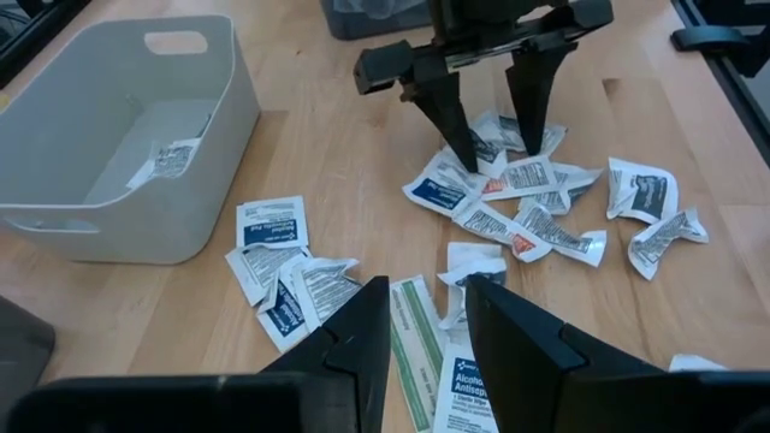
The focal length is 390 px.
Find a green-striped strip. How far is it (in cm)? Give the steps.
Position in the image: (428, 342)
Edge pixels: (406, 282), (439, 369)
Span in pixels = √((439 − 406)² + (369 − 282)²) = 93 px
Actual span ≈ 5.7 cm
Depth = focal length × actual span / span in pixels = 390 × 5.7 / 93 = 23.9 cm
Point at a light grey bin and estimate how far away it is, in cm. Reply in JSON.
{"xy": [118, 98], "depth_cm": 35.3}
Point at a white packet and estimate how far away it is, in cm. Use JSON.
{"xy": [651, 241], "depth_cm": 24.3}
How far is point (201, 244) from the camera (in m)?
0.278
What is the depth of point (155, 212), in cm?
23.3
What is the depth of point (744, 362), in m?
0.204
